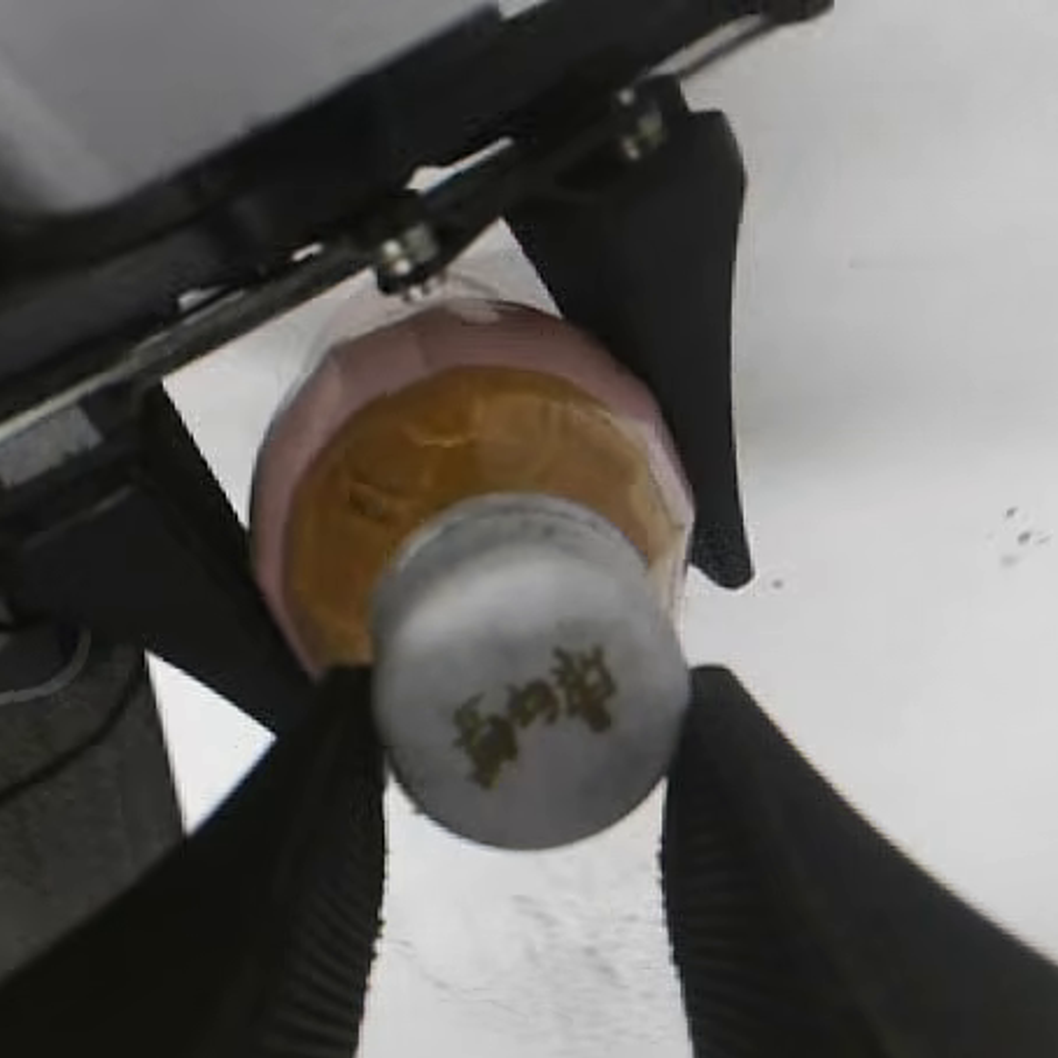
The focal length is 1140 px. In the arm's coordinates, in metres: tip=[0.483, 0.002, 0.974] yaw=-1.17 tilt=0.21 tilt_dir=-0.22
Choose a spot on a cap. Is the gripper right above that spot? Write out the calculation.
Cap: at (530, 672)
Spot straight below the gripper: (530, 756)
Gap right in the image ≈ -0.003 m
Gap up in the image ≈ 0.018 m
Image right, in the arm's axes = (cos(yaw), sin(yaw)) = (cos(-1.17), sin(-1.17)) = (0.390, -0.921)
Image up, in the arm's axes = (-sin(yaw), cos(yaw)) = (0.921, 0.390)
Move = gap right × image right + gap up × image up = -0.003 × (0.390, -0.921) + 0.018 × (0.921, 0.390) = (0.015, 0.010) m
New position = tip + move = (0.483, 0.002) + (0.015, 0.010) = (0.498, 0.012) m
Distance to move = √(0.015² + 0.010²) = 0.018 m
Lined up (within 0.02 m)? 0.018 < 0.02, so yes
